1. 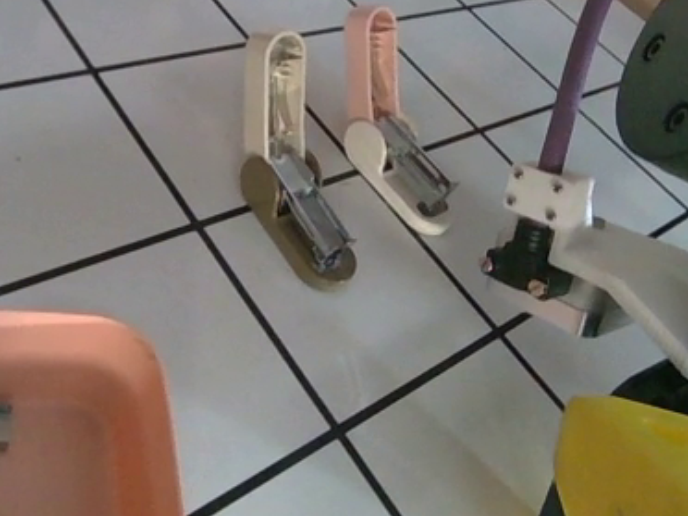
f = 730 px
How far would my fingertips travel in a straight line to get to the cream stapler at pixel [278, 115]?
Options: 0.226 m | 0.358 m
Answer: 0.226 m
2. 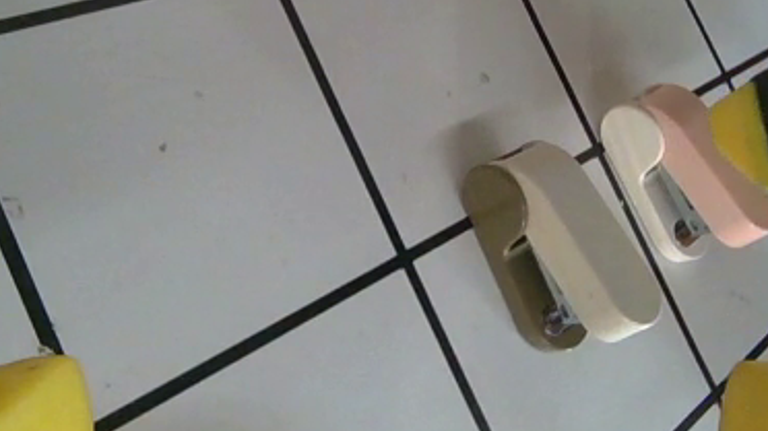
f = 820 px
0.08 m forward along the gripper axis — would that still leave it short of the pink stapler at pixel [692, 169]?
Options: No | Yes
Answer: Yes
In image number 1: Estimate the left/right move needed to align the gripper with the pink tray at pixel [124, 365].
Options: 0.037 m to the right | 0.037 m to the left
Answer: 0.037 m to the left
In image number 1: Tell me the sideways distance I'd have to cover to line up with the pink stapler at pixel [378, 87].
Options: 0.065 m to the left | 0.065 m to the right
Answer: 0.065 m to the right
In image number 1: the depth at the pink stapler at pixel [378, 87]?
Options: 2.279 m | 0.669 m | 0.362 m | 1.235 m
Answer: 0.362 m
